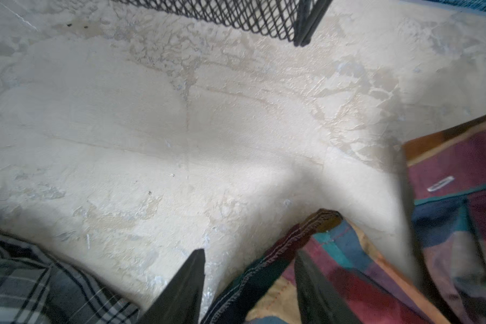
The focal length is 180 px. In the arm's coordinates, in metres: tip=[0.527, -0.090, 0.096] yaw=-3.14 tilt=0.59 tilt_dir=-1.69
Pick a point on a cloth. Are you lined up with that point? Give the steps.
Cloth: at (49, 292)
Spot straight below the gripper: (240, 225)
Offset right in the image ~ -0.145 m
Offset up in the image ~ -0.041 m
Image right, in the arm's axes = (cos(yaw), sin(yaw)) = (cos(-3.14), sin(-3.14)) = (-1.000, -0.002)
Image up, in the arm's axes = (-sin(yaw), cos(yaw)) = (0.002, -1.000)
Move = offset right * image right + offset up * image up = -0.145 * (-1.000, -0.002) + (-0.041) * (0.002, -1.000) = (0.145, 0.041) m
Target = tip + move = (0.527, -0.090) + (0.145, 0.041) = (0.672, -0.049) m
Distance to move = sqrt(0.145**2 + 0.041**2) = 0.151 m
Lined up (within 0.02 m)? 0.151 >= 0.02, so no
